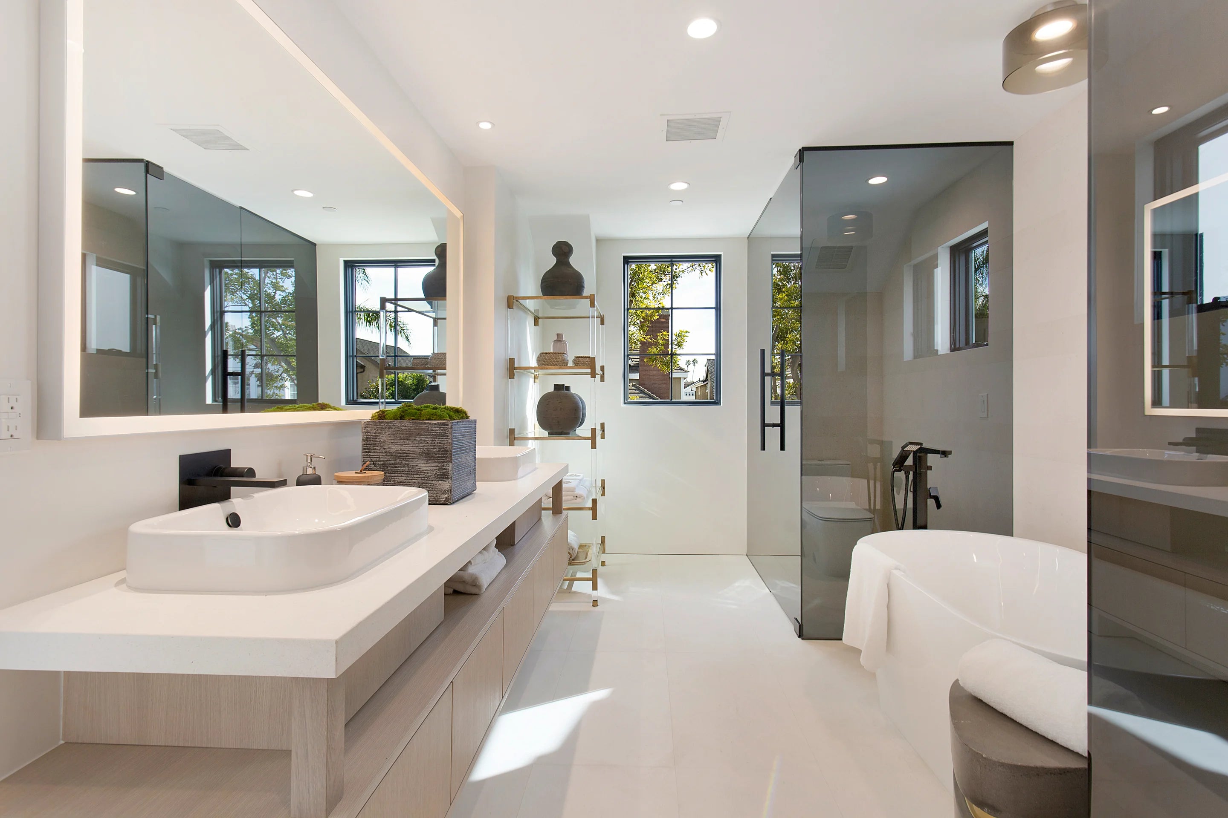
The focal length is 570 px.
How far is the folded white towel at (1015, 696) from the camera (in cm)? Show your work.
Endpoints: (958, 662), (1087, 727)
Real span ≈ 32.3 cm
Span in the image = √((1087 − 958)² + (727 − 662)²) = 144 px
Distance = focal length × real span ÷ span in the image = 570 × 32.3 ÷ 144 = 127.9 cm
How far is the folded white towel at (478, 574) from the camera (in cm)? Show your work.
Endpoints: (445, 592), (498, 551)
Real span ≈ 19.1 cm
Span in the image = √((498 − 445)² + (592 − 551)²) = 67 px
Distance = focal length × real span ÷ span in the image = 570 × 19.1 ÷ 67 = 162.5 cm
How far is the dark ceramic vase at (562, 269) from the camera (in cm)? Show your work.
Endpoints: (562, 240), (562, 295)
Real span ≈ 33.3 cm
Span in the image = 295 − 240 = 55 px
Distance = focal length × real span ÷ span in the image = 570 × 33.3 ÷ 55 = 345.1 cm
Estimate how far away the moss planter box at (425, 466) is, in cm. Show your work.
Endpoints: (362, 459), (475, 459)
Real span ≈ 35.8 cm
Span in the image = 475 − 362 = 113 px
Distance = focal length × real span ÷ span in the image = 570 × 35.8 ÷ 113 = 180.6 cm
